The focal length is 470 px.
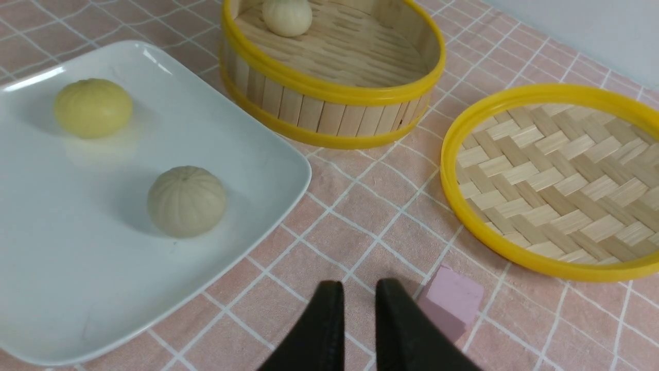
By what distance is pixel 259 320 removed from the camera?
311 mm

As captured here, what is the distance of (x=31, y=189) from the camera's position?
1.102 ft

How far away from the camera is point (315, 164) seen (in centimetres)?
41.5

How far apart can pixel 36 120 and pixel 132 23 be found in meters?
0.172

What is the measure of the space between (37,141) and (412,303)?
0.369 meters

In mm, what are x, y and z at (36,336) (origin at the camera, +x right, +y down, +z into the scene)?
(-177, 83, 273)

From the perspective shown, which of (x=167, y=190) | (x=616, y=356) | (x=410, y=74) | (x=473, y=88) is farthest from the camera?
(x=473, y=88)

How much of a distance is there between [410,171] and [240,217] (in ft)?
0.548

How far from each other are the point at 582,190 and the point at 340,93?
242 millimetres

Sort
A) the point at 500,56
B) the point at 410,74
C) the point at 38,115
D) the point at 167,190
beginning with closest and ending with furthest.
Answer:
the point at 167,190
the point at 38,115
the point at 410,74
the point at 500,56

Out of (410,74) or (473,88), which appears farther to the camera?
(473,88)

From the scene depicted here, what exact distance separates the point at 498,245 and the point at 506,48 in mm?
364

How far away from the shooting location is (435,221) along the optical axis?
40.1 centimetres

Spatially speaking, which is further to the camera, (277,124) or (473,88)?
(473,88)

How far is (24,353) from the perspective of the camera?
0.254m

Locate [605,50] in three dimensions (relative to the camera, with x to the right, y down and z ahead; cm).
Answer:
(37.9, -20.5, 66.9)

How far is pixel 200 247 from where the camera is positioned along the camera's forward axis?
334 millimetres

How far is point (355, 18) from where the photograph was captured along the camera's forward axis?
0.544m

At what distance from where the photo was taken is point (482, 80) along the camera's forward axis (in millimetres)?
569

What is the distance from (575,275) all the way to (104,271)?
34.1 cm

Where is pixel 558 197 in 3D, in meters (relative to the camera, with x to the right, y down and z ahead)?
(0.201, 0.003, 0.431)

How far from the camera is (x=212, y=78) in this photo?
0.465 meters
